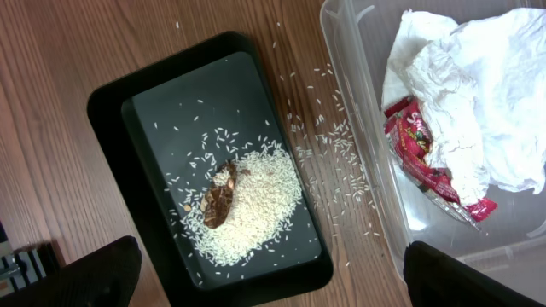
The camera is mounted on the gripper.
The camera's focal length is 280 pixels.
**Test item: indicate whether the black tray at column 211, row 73 is located left or right of the gripper.**
left

**Test item: indicate whether the brown food scrap at column 218, row 197 is located left or right of the gripper.**
left

**Test item: indicate whether the red sauce packet at column 406, row 129 is located left or right of the gripper.**
right

**I'd like to know the vertical offset, gripper frame, from my fingers' line to the black tray. Answer in meters. Digits only. Use signs: + is up.**
+0.020

